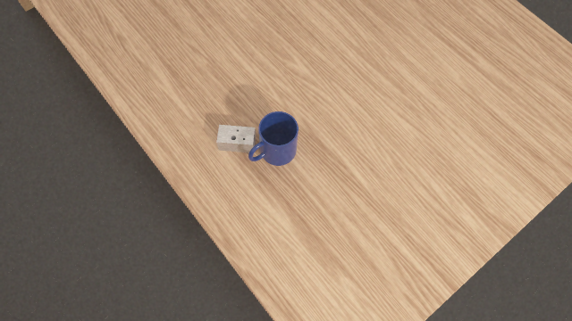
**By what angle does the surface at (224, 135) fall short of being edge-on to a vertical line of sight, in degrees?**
90

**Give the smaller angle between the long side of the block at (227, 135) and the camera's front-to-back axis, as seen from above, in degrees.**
88

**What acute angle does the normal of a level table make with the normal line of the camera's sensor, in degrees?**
24

